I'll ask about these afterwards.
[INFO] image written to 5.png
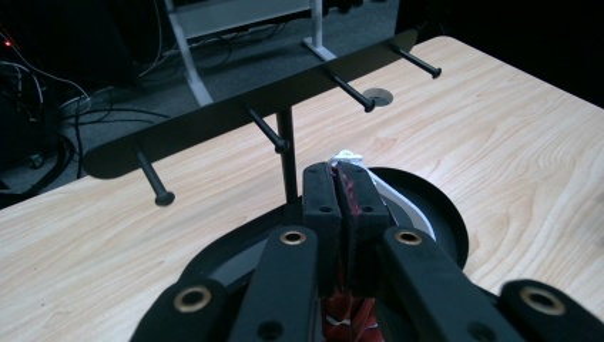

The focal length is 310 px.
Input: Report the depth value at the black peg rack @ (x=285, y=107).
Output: 8.2 inches
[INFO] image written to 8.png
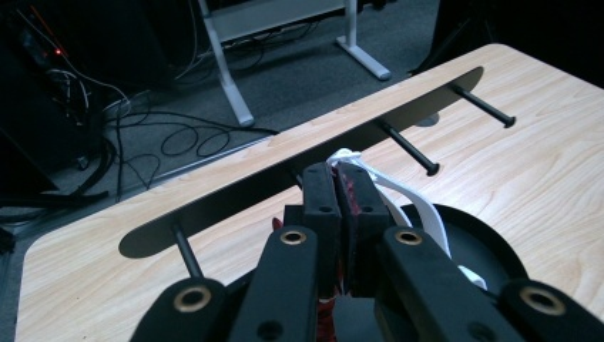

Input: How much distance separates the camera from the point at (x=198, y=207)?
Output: 5.9 inches
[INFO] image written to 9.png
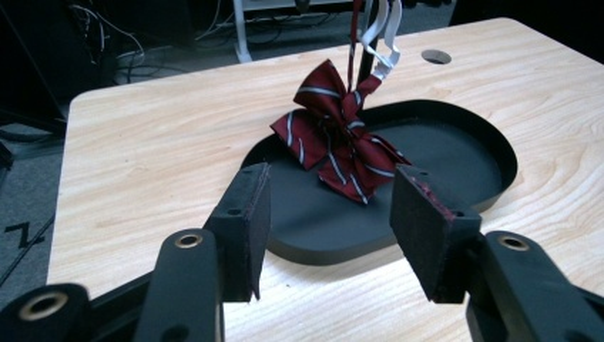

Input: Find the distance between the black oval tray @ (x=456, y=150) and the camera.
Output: 14.5 inches
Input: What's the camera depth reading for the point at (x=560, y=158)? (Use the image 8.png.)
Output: 15.1 inches
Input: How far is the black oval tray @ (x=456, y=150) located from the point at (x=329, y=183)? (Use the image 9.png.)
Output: 6.6 inches
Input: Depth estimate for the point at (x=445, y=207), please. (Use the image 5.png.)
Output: 13.2 inches
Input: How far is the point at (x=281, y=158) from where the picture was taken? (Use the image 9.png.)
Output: 13.7 inches
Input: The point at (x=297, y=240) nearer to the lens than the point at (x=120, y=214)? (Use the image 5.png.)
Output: Yes
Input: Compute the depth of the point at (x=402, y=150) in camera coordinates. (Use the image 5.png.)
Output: 16.4 inches
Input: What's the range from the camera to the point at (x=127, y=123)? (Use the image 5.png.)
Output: 58.3 inches
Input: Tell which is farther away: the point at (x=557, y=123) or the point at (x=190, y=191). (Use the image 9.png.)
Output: The point at (x=557, y=123)
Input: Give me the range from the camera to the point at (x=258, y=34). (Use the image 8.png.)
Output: 78.2 inches
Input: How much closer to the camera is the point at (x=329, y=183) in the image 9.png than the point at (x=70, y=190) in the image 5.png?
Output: 3.0 inches
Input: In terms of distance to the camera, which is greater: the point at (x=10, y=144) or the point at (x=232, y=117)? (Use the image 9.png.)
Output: The point at (x=10, y=144)
